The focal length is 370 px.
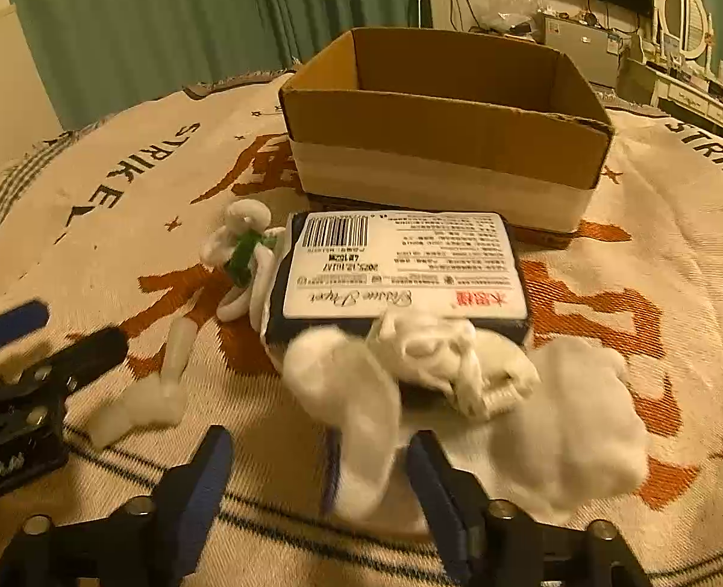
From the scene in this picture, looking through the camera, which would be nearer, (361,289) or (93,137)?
(361,289)

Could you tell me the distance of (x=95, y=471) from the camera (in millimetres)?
146

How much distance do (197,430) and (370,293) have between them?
0.367 feet

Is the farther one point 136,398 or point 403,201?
point 403,201

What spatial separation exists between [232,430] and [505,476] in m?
0.13

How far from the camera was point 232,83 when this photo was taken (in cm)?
59.1

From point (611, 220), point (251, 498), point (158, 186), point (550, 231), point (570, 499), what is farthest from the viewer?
point (158, 186)

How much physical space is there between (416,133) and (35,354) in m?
0.30

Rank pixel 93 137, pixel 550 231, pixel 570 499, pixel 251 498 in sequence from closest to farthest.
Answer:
pixel 570 499 < pixel 251 498 < pixel 550 231 < pixel 93 137

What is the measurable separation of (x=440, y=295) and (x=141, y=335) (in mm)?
191

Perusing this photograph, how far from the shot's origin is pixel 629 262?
0.22 metres

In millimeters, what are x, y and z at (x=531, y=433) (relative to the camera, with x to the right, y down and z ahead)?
(58, 44, 108)

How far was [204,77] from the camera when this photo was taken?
128.9 centimetres

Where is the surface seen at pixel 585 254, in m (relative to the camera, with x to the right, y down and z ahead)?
(0.165, -0.033, 0.237)

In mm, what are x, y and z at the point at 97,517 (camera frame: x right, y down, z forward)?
(-133, 112, 128)

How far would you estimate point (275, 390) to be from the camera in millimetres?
180

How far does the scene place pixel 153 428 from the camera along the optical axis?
0.17 m

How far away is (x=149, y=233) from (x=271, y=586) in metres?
0.31

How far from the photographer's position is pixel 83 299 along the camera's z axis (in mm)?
234

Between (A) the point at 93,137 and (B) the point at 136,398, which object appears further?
(A) the point at 93,137

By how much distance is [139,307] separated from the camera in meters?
0.24

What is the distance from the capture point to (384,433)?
0.10 metres

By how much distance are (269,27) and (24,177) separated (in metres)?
1.78
